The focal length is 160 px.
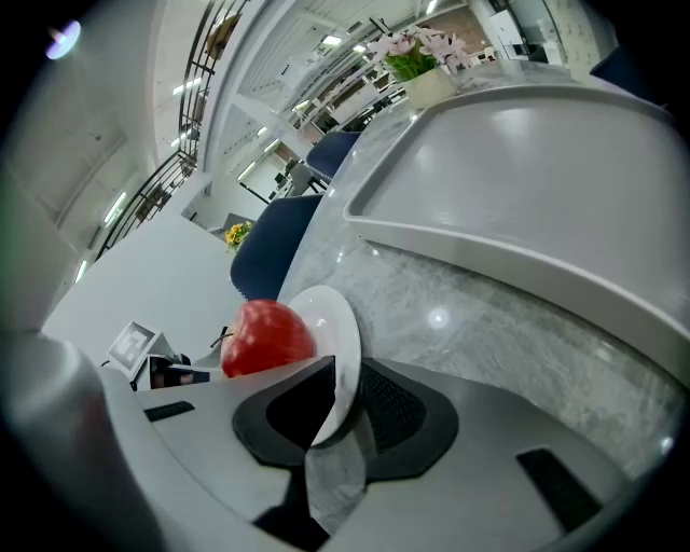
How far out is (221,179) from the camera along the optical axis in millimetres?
3992

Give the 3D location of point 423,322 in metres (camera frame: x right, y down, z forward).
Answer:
(0.048, 0.026, 0.096)

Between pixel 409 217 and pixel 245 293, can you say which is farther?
pixel 245 293

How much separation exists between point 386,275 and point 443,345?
0.232 feet

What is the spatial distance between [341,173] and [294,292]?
0.334m

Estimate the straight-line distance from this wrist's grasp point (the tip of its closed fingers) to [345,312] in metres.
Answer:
0.039

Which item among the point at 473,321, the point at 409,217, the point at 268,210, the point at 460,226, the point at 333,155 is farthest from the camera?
the point at 333,155

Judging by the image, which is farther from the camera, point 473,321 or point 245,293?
point 245,293

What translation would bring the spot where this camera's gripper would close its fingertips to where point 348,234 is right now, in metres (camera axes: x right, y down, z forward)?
(0.010, -0.114, 0.102)

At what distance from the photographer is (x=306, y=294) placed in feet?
0.542

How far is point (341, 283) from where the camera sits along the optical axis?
17.4cm

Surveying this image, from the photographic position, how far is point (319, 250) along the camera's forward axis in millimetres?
246

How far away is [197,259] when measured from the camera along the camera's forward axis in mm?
1897

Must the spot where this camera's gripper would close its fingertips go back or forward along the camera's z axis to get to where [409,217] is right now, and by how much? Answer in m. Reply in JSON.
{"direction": "forward", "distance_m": 0.027}

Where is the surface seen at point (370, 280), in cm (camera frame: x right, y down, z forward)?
(2.1, 0.0, 14.5)

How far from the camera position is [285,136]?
204.1cm

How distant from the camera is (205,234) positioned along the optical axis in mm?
2071

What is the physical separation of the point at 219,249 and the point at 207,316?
3.505 feet

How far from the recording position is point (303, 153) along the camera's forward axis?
2.284 meters

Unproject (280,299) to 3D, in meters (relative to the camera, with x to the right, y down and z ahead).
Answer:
(-0.114, 0.031, 0.271)

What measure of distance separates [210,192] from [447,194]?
6232mm

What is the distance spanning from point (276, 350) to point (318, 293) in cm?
6.4

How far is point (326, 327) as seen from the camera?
5.61 inches

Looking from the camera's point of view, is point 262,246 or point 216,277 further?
point 216,277

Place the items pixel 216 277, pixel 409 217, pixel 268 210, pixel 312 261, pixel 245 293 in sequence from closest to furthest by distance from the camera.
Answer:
pixel 409 217 → pixel 312 261 → pixel 245 293 → pixel 268 210 → pixel 216 277

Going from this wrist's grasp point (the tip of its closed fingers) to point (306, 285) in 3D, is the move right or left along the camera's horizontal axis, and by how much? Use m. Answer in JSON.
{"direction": "left", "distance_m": 0.049}

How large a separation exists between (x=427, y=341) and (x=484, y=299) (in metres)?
0.041
